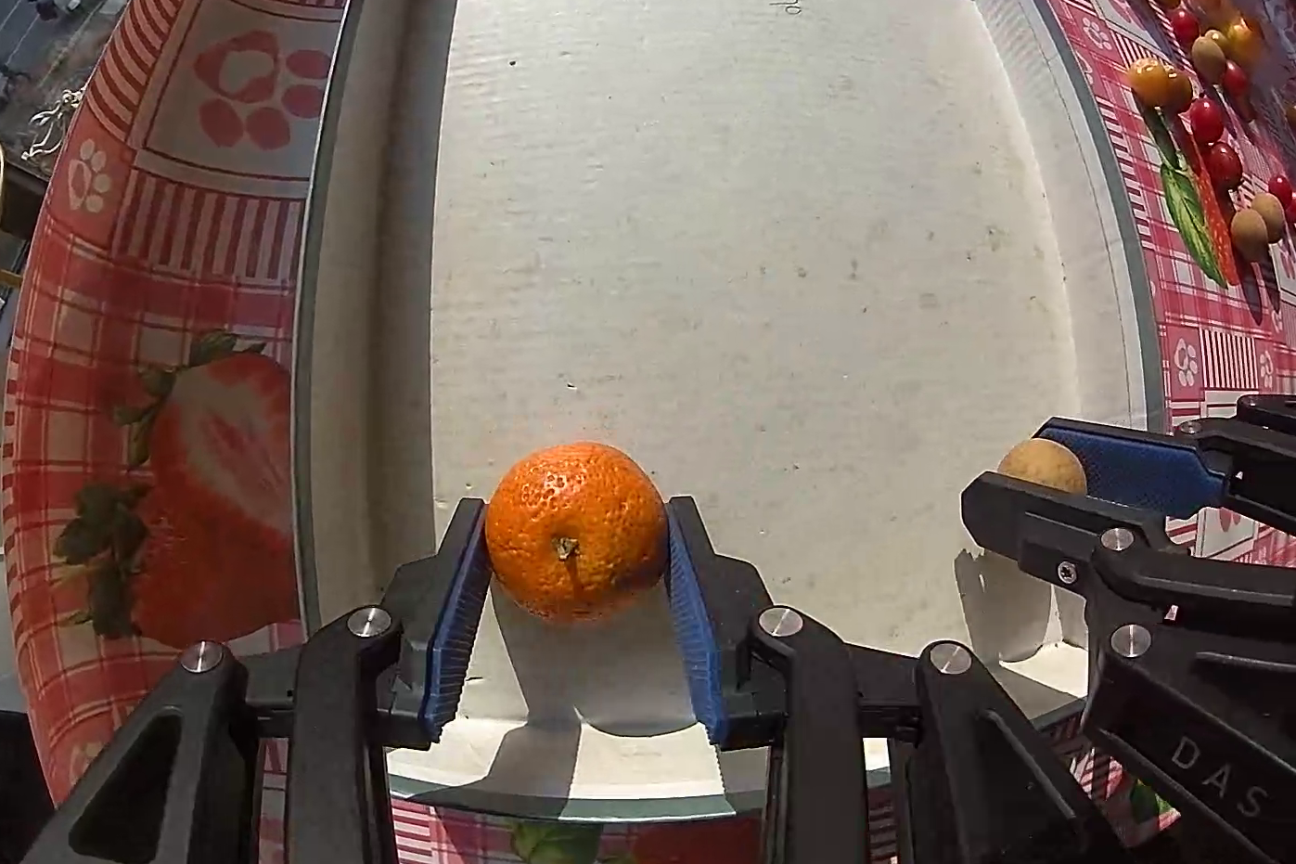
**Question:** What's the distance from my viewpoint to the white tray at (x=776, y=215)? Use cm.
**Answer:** 13.7 cm

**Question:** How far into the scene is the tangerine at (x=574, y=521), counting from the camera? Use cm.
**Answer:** 10.1 cm

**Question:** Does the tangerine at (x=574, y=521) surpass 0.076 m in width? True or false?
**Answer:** False

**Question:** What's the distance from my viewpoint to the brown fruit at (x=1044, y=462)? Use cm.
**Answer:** 10.1 cm

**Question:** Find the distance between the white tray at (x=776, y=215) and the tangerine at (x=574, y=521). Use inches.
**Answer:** 3.6 in

